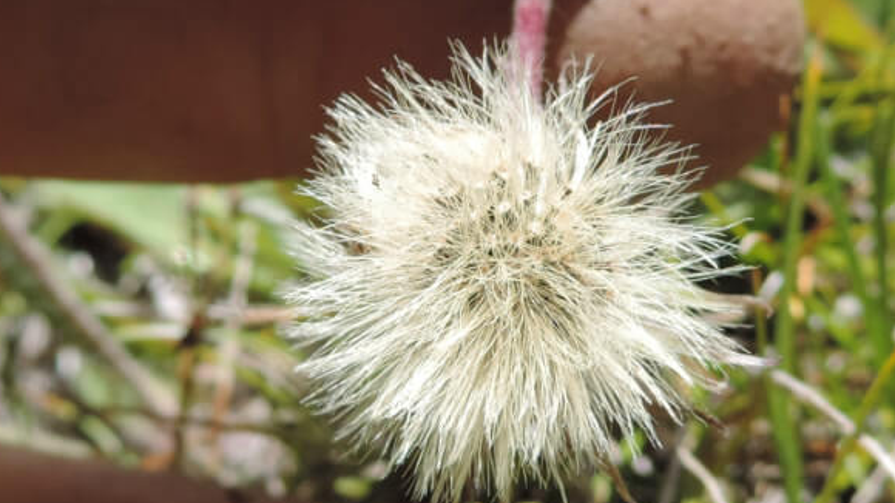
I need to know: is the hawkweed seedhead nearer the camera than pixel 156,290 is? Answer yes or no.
yes

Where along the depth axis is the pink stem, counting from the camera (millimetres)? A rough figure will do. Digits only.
108

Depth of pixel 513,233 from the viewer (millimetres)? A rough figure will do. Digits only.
98

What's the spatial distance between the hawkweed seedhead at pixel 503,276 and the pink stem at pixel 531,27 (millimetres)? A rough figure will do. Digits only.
19

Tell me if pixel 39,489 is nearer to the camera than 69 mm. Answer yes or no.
no

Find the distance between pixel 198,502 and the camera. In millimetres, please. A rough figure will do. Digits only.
131

